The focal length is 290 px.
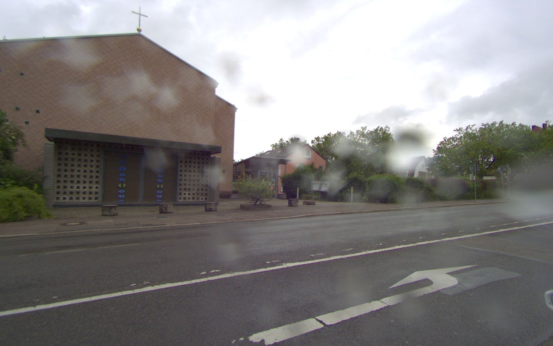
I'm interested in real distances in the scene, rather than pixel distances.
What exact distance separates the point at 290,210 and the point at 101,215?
826cm

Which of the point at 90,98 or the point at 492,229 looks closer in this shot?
the point at 492,229

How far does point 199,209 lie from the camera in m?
14.2

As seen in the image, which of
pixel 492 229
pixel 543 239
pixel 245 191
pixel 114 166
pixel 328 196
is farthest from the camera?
pixel 328 196

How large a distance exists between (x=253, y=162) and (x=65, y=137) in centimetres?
1656

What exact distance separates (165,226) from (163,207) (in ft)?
11.7

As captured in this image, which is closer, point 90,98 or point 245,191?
point 245,191

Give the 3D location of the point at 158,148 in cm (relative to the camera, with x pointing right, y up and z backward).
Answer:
(-772, 156, -1913)

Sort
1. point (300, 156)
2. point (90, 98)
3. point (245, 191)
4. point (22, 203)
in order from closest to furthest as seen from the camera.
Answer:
point (22, 203)
point (245, 191)
point (90, 98)
point (300, 156)

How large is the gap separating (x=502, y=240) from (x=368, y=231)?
3134 mm

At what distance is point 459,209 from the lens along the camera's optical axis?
49.2 ft

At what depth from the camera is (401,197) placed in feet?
72.0

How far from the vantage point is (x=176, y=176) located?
64.3 ft

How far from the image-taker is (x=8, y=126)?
16.1 m

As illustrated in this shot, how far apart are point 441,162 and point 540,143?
516 inches

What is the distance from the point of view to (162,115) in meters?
22.8

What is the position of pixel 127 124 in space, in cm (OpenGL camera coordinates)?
(-1090, 341, -2142)

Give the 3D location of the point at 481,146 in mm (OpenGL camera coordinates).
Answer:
(33795, 4234, -48032)

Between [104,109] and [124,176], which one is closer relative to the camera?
[124,176]

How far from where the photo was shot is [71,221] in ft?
33.5

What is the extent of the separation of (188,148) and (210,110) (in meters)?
5.97

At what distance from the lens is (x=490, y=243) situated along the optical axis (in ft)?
22.1

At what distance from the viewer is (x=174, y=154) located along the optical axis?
64.9 ft
